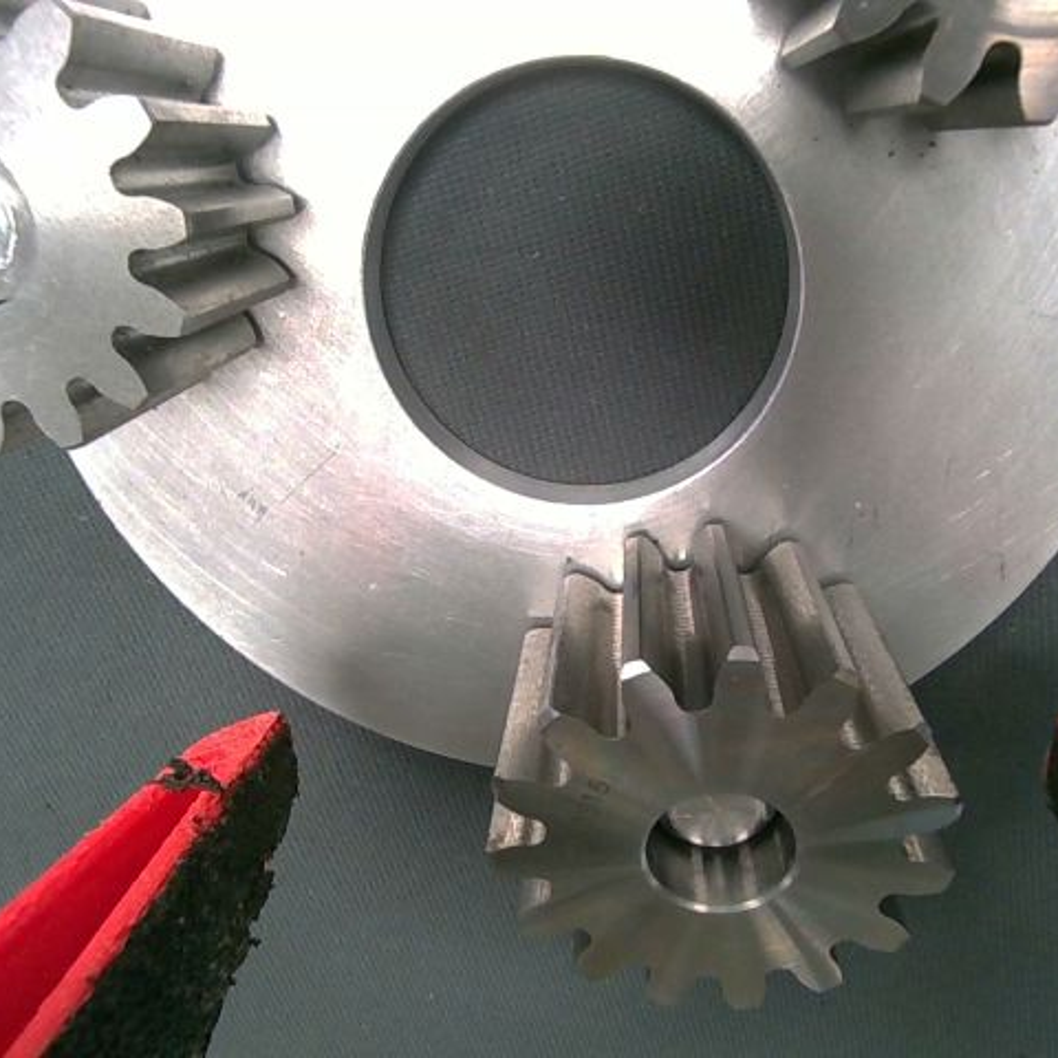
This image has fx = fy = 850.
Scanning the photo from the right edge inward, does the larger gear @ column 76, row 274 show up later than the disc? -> yes
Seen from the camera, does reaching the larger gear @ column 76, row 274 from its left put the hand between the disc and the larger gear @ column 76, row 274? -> no
